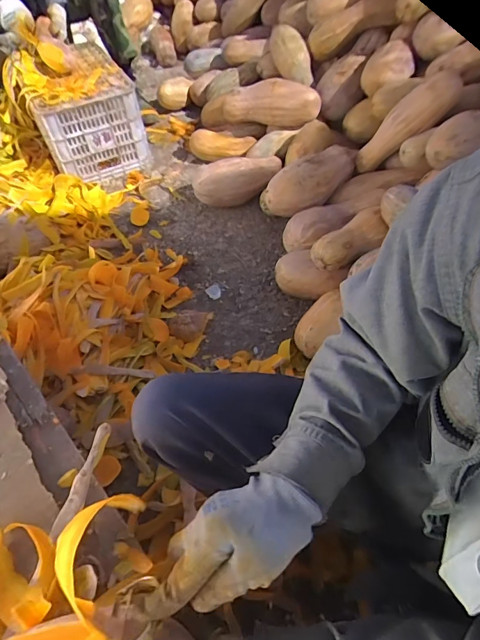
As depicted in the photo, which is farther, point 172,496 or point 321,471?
point 172,496

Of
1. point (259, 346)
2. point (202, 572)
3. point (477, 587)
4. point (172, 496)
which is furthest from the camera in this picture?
point (259, 346)

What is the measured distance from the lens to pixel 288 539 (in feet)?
1.004

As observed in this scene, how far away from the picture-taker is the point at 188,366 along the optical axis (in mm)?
1002

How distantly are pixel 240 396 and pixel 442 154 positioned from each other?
2.561ft

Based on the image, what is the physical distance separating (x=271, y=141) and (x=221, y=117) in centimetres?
18.3

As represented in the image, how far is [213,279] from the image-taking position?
1.189 m

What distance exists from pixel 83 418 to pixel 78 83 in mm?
1061

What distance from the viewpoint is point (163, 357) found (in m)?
1.027

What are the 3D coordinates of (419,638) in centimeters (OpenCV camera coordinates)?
(14.2, 25.2, 30.9)

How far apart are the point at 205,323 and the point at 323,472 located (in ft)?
2.514

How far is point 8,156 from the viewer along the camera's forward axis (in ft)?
4.750

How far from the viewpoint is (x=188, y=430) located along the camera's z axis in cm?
46.1

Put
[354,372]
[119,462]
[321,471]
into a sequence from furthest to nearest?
[119,462]
[354,372]
[321,471]

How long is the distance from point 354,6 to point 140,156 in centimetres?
81.6

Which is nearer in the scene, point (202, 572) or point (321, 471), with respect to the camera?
point (202, 572)

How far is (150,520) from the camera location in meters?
0.784

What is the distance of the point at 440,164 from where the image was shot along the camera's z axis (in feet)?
2.980

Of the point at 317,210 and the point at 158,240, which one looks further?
the point at 158,240

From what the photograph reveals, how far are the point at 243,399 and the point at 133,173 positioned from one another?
117.8cm

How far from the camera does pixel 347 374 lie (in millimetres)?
387

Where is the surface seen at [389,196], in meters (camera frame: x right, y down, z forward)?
(0.332, -0.274, 0.865)

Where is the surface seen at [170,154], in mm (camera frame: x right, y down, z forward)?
(-247, -589, 1391)
